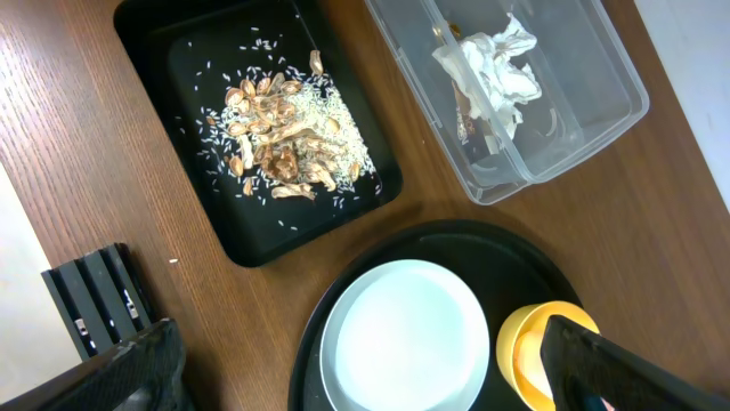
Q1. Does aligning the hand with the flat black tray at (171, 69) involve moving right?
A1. No.

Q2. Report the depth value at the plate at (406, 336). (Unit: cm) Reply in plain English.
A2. About 40.0 cm from the camera.

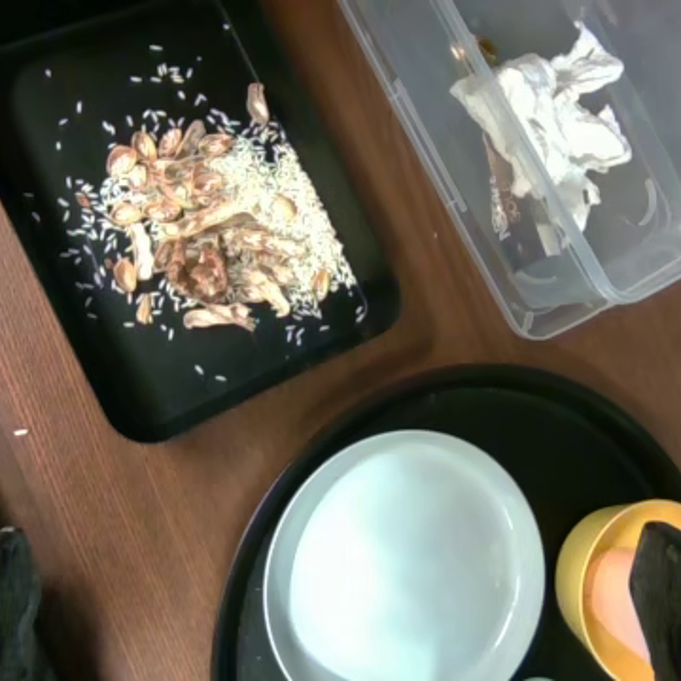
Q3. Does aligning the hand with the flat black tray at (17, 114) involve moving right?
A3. No.

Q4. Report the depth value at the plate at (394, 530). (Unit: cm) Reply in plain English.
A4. About 39.9 cm from the camera.

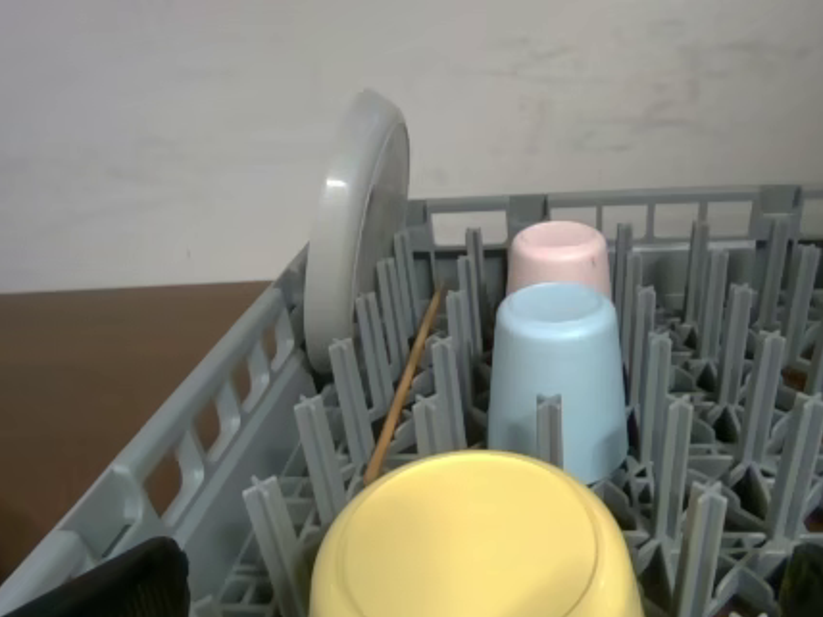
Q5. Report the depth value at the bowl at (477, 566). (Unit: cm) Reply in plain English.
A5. About 18.3 cm from the camera.

